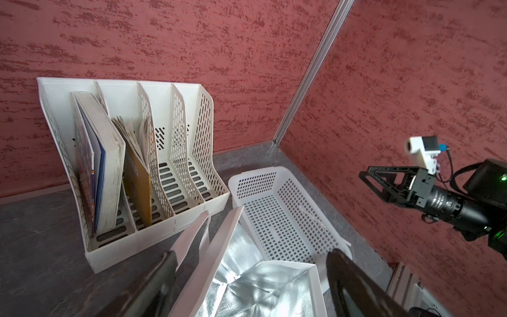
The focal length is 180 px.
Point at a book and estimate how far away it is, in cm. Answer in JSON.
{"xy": [106, 143], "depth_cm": 30.9}
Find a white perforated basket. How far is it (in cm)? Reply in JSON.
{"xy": [287, 226], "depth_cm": 61.9}
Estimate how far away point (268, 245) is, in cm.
54.9
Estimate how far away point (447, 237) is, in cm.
57.9
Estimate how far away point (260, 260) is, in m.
0.27
